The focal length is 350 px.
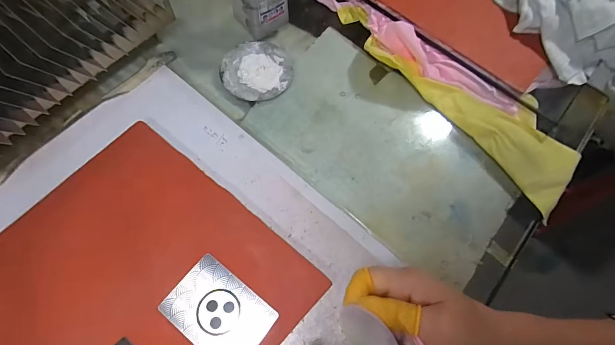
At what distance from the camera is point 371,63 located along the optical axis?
1.458 feet

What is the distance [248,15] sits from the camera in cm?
40.4

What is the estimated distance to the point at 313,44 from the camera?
448mm

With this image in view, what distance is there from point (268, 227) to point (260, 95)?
0.157m

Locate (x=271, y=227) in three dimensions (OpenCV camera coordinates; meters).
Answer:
(-0.035, 0.055, 0.346)

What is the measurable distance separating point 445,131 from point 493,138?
0.167ft

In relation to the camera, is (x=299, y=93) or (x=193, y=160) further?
(x=299, y=93)

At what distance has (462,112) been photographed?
39.5 centimetres

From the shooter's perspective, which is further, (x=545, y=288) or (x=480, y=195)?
(x=545, y=288)

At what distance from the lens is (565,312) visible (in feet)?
3.883

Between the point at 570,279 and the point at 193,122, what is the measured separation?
1.300 m

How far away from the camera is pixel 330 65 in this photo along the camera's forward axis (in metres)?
0.432

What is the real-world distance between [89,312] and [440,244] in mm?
334

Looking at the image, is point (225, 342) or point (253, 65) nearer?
point (225, 342)

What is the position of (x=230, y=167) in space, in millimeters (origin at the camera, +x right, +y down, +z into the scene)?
(-81, -5, 370)

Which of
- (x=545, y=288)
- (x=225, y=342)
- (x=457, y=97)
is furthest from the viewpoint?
(x=545, y=288)

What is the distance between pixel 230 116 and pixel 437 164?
23.9cm

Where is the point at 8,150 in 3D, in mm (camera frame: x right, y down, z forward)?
(-311, -23, 367)

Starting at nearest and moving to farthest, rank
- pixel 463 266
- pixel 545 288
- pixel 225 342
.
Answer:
pixel 225 342 → pixel 463 266 → pixel 545 288

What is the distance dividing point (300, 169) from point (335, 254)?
0.098 meters

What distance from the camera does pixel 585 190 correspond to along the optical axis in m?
1.191

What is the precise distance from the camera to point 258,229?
342 mm

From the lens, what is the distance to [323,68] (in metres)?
0.429
